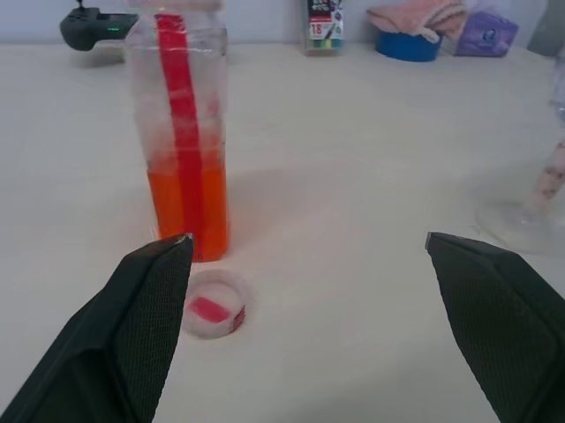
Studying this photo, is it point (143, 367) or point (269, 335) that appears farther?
point (269, 335)

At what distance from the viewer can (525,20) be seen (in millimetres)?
807

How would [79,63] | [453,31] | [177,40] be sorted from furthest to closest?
[453,31], [79,63], [177,40]

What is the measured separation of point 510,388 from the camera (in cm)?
6.8

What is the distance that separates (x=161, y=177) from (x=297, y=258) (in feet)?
0.329

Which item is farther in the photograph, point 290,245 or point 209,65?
point 290,245

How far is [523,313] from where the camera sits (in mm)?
64

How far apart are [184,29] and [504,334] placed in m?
0.162

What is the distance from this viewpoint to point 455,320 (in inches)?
3.43

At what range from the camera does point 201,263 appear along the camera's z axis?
0.220 m

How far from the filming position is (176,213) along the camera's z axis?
194 millimetres

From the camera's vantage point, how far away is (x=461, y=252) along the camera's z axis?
85mm

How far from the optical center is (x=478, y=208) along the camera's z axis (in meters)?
0.289

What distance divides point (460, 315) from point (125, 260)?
0.080 meters

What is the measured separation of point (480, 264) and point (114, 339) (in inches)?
2.95

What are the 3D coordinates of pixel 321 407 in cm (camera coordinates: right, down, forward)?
(1.7, 8.8, 15.6)

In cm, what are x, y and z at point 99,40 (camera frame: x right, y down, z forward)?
(-23.8, -22.4, 44.5)

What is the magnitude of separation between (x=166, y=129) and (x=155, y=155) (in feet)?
0.052

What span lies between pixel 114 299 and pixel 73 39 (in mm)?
491

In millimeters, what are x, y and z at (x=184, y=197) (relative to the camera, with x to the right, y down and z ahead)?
(-53, -8, 190)

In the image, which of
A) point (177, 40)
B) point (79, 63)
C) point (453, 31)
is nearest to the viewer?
point (177, 40)

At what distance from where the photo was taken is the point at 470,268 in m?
0.081

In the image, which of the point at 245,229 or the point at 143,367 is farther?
the point at 245,229
